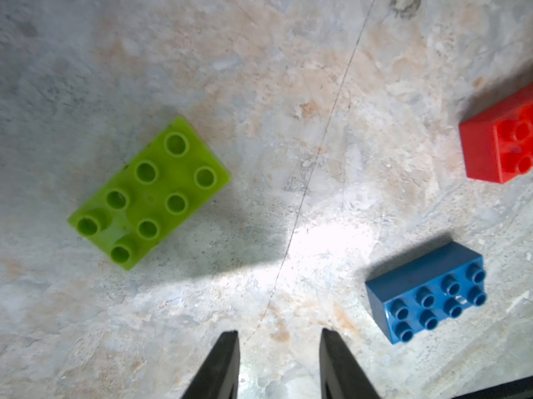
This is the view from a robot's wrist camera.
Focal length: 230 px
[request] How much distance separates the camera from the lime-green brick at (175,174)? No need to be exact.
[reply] Close to 4 inches.
